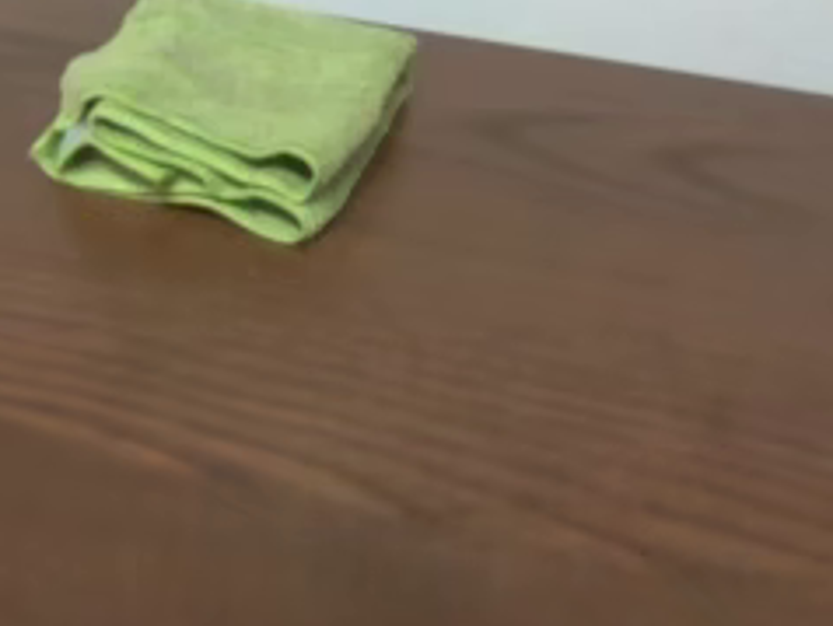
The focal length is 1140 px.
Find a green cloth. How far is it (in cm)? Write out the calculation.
Pixel: (229, 103)
Edges: (70, 64), (374, 146)
Apparent span = sqrt((374 - 70)**2 + (146 - 64)**2) = 315 px
True span ~ 13.0 cm
Depth = focal length * true span / apparent span = 1140 * 13.0 / 315 = 47.0 cm
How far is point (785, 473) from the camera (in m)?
0.355
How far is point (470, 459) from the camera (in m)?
0.349
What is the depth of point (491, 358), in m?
0.390
